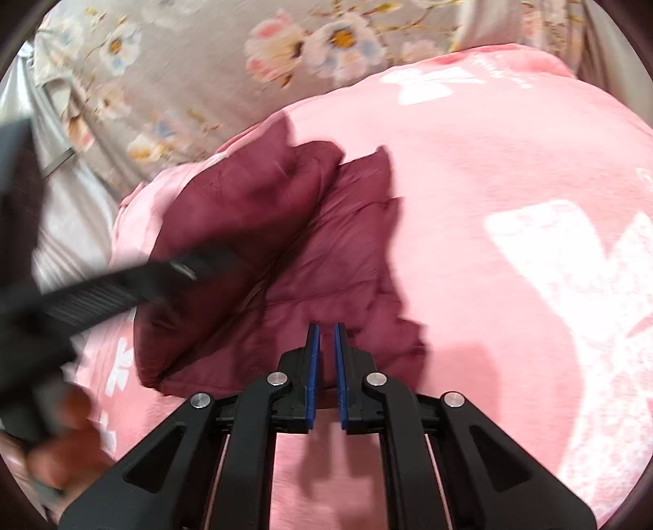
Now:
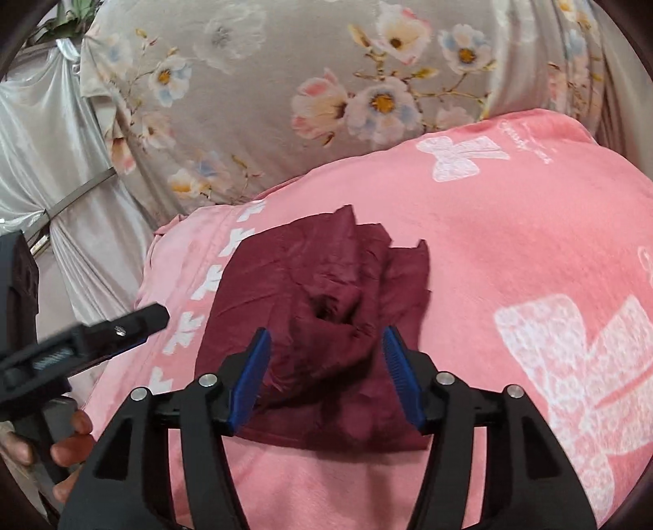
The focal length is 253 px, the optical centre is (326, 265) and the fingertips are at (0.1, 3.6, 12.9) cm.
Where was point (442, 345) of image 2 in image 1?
[424, 263]
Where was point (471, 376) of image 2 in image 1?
[467, 296]
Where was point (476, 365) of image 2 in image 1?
[473, 282]
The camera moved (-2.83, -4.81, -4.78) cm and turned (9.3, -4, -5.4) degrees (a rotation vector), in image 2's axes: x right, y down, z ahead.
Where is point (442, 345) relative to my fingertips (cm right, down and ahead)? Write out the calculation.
In image 1: (424, 263)
Lens distortion: too large to triangulate
Estimated depth ~ 23.3 cm
Right of the camera ~ 12.0 cm
Down from the camera ~ 8.4 cm
Offset = (right, down, depth) - fingertips = (12.0, 8.4, 23.3) - (0.1, 3.6, 12.9) = (11.9, 4.8, 10.4) cm
Would closing now pinch that exact spot? no
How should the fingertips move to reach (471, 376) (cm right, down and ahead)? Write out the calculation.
In image 1: (467, 296)
Lens distortion: too large to triangulate
Estimated depth ~ 19.2 cm
Right of the camera ~ 13.6 cm
Down from the camera ~ 10.5 cm
Offset = (right, down, depth) - fingertips = (13.6, 10.5, 19.2) - (0.1, 3.6, 12.9) = (13.5, 6.9, 6.3) cm
Would closing now pinch that exact spot? no
